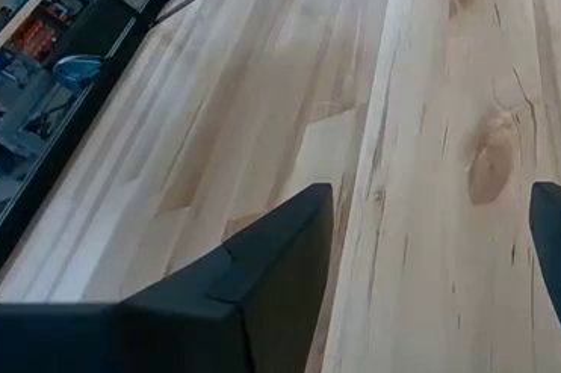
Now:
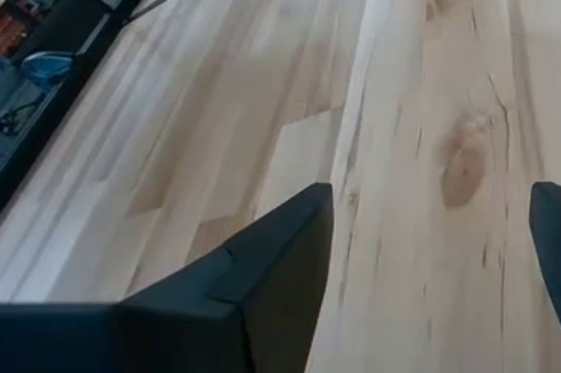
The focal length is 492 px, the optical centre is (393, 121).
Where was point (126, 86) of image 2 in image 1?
[153, 88]
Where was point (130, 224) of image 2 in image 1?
[160, 222]
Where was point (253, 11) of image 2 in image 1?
[275, 11]
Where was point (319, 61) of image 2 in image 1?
[343, 59]
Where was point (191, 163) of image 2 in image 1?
[218, 163]
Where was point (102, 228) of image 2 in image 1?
[133, 227]
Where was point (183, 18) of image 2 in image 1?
[207, 20]
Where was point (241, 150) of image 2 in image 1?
[266, 149]
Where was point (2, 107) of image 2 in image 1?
[34, 110]
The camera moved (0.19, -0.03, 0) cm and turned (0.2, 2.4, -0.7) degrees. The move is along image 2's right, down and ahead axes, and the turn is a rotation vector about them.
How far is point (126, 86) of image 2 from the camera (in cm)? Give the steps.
In image 1: (153, 88)
Lens distortion: small
Without the rotation = (153, 88) rotated by (-0.2, -2.4, 0.7) degrees = (127, 86)
Shift in x = 127 - 126 = 1 px, too small to triangulate
Depth by eye ≈ 46.2 cm
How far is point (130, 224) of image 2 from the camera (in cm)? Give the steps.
In image 1: (160, 222)
Lens distortion: small
Without the rotation = (160, 222) rotated by (-0.2, -2.4, 0.7) degrees = (133, 223)
Shift in x = 133 - 130 = 3 px, too small to triangulate
Depth by eye ≈ 29.9 cm
